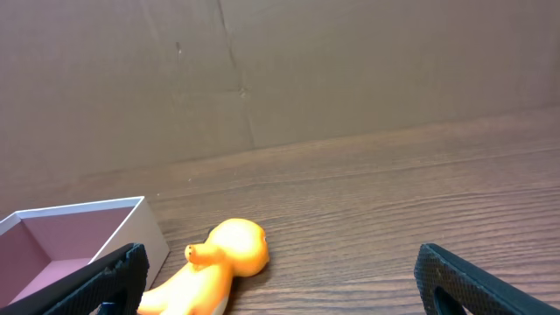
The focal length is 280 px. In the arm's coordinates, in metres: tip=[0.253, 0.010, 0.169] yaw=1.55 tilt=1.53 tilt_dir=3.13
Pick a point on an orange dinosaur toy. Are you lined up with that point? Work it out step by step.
Orange dinosaur toy: pixel (214, 267)
Going straight down, the gripper lands: below the image
Offset right in the image: about -0.086 m
Offset up in the image: about 0.124 m
Image right, in the arm's axes = (cos(yaw), sin(yaw)) = (cos(1.55), sin(1.55)) = (0.021, 1.000)
Image up, in the arm's axes = (-sin(yaw), cos(yaw)) = (-1.000, 0.021)
Move = offset right * image right + offset up * image up = -0.086 * (0.021, 1.000) + 0.124 * (-1.000, 0.021) = (-0.126, -0.083) m
Target = tip + move = (0.253, 0.010) + (-0.126, -0.083) = (0.127, -0.073) m
Length of the move = sqrt((-0.126)^2 + (-0.083)^2) = 0.151 m
Lined up (within 0.02 m)? 0.151 >= 0.02, so no
